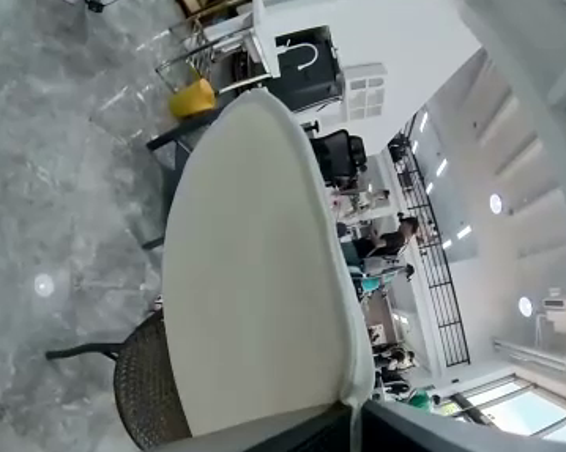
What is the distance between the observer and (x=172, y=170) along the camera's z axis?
5.267ft

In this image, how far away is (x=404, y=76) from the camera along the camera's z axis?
10.859 feet

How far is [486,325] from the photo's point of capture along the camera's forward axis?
15.141 ft

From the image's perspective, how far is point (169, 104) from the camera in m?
1.736

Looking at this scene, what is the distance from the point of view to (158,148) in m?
1.516

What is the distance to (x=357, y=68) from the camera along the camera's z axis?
339.0 centimetres

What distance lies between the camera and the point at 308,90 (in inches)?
93.48

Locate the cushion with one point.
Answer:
[253,281]

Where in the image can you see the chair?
(148,381)
